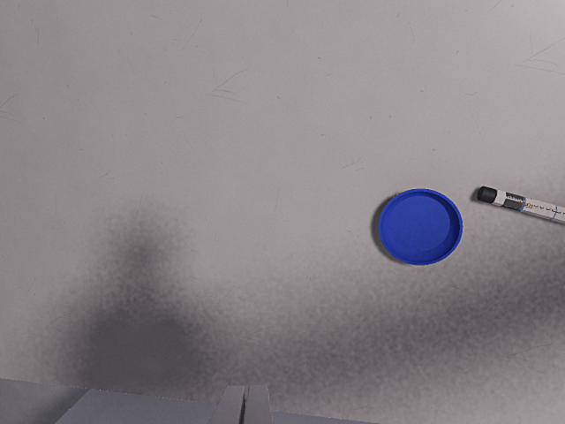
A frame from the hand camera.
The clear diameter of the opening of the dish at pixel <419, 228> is 54 millimeters.
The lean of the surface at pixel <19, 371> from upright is 90°.
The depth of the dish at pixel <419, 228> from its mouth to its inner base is 9 millimeters.
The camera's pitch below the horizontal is 68°.
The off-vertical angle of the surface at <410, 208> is 90°.
